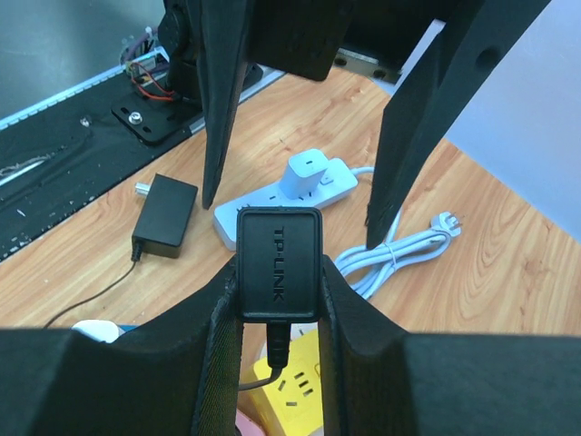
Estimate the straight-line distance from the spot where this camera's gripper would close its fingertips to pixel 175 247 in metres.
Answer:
0.236

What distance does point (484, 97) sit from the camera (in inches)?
22.65

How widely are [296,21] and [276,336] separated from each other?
4.81 inches

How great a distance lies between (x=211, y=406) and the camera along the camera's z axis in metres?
0.085

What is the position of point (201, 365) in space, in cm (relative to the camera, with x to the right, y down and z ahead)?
(-1.7, 2.9, 7.6)

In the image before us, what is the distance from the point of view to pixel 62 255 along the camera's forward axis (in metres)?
0.357

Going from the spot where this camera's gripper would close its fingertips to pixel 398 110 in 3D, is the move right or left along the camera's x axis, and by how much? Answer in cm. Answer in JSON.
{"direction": "right", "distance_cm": 4.8}

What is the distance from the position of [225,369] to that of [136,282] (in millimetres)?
294

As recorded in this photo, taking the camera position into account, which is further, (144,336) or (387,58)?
(387,58)

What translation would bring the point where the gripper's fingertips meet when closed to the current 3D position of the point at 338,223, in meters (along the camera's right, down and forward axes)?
(0.059, -0.012, 0.310)

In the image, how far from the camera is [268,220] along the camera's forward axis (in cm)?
11.7

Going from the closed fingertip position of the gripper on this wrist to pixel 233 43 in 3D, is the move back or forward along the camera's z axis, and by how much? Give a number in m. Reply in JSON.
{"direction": "back", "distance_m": 0.020}

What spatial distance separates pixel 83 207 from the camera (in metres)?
0.386

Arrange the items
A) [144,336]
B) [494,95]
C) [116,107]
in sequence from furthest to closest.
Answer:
[494,95]
[116,107]
[144,336]

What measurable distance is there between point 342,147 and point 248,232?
424 mm

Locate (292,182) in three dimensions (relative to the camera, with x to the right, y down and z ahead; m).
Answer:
(0.003, -0.037, 0.404)

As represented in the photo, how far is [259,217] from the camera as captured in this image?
0.384 ft

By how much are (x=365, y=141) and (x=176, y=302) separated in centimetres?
32.9

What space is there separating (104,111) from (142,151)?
0.066 meters

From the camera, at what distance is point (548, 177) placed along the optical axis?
1.910ft

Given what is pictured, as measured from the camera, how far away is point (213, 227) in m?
0.412

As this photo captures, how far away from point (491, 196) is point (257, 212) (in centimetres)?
53.3

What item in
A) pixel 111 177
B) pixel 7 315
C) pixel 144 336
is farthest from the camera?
pixel 111 177

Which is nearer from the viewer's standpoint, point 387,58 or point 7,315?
point 387,58

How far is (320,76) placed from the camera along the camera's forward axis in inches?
7.13

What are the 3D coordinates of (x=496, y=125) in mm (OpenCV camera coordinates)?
(316, -141, 588)

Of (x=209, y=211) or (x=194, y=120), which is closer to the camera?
(x=209, y=211)
